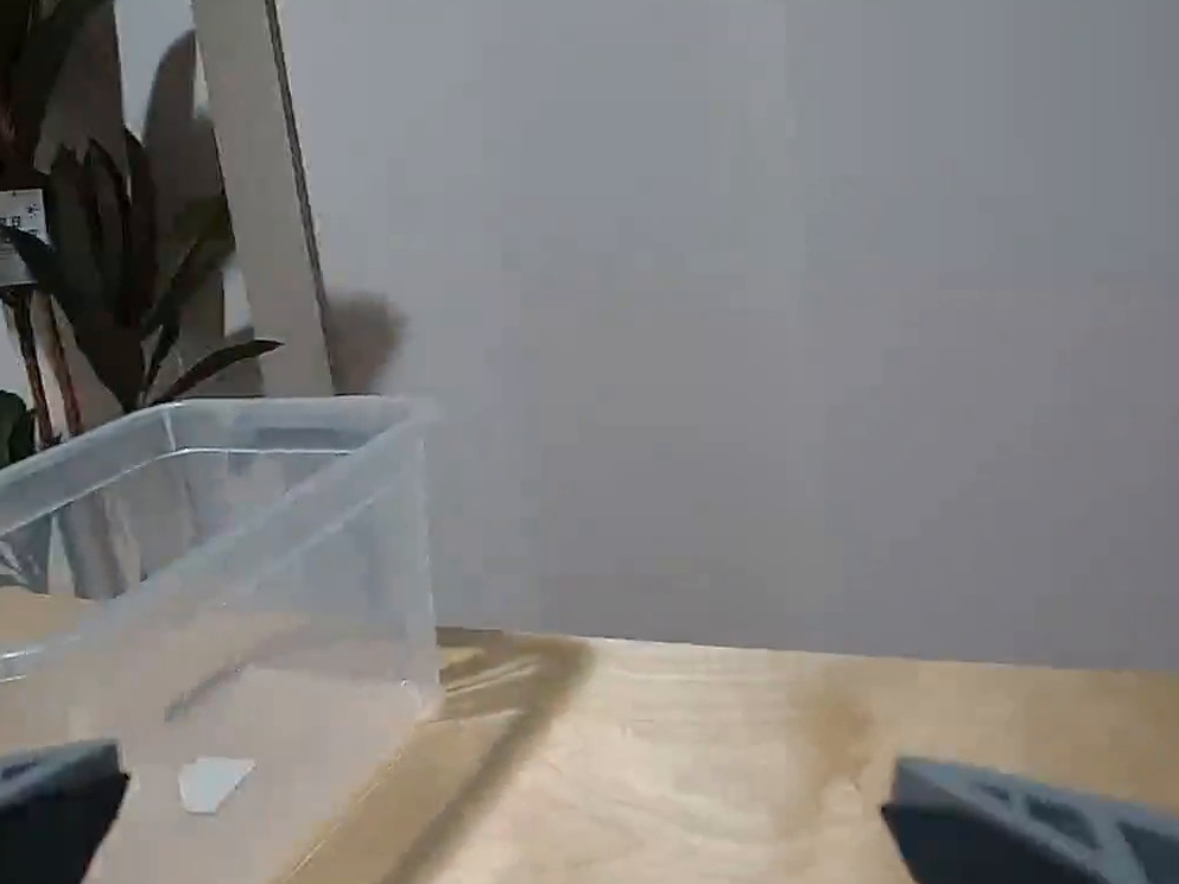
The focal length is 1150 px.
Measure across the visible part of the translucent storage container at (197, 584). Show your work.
True span ≈ 23.8 cm
Edges: (0, 473), (360, 784)
Span in pixels = √((360 - 0)² + (784 - 473)²) = 476 px
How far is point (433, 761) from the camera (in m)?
0.565
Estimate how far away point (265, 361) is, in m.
1.696
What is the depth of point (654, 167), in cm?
156.6
